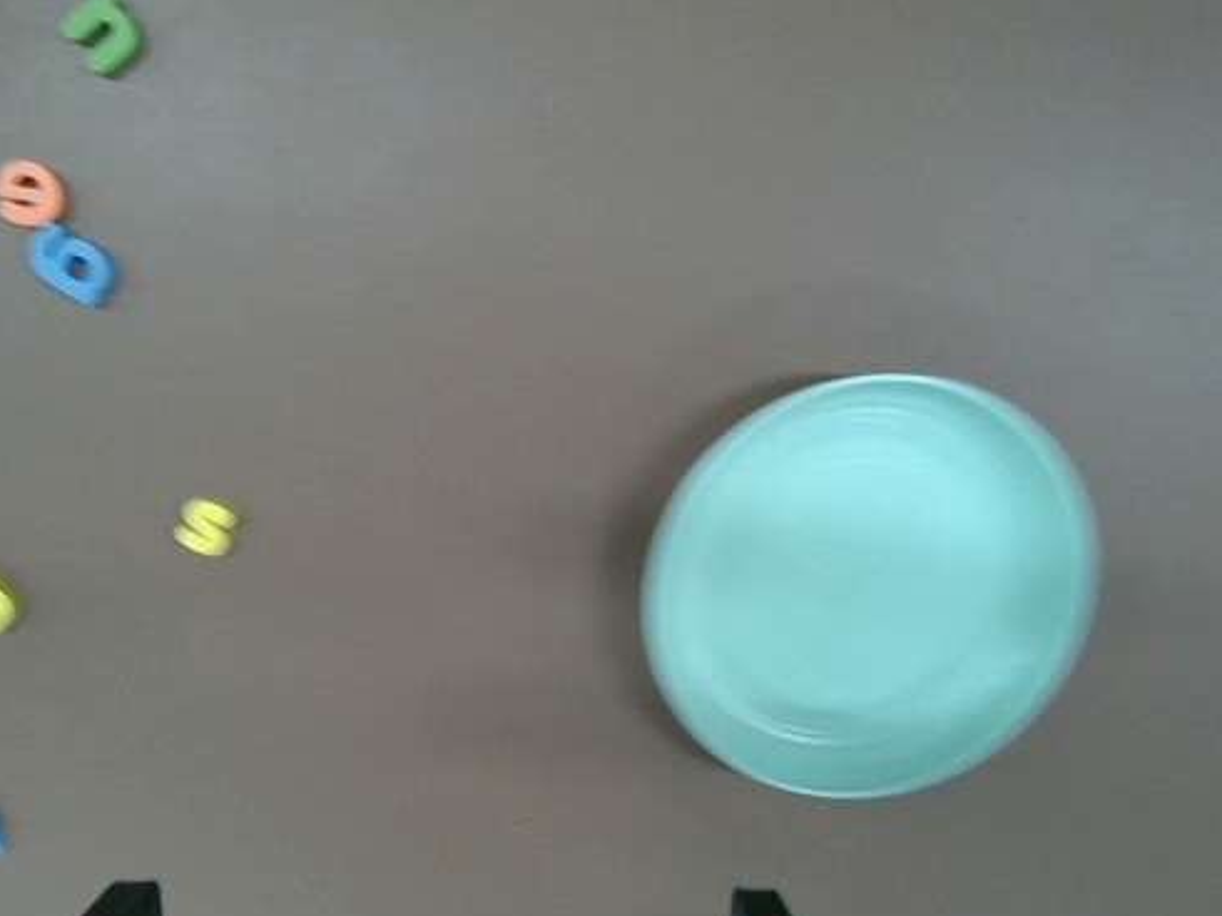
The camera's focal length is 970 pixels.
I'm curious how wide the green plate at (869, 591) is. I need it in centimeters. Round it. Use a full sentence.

The breadth of the green plate at (869, 591) is about 20 centimeters.

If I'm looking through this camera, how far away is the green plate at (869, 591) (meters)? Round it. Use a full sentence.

Looking through the camera, the green plate at (869, 591) is about 0.45 meters away.

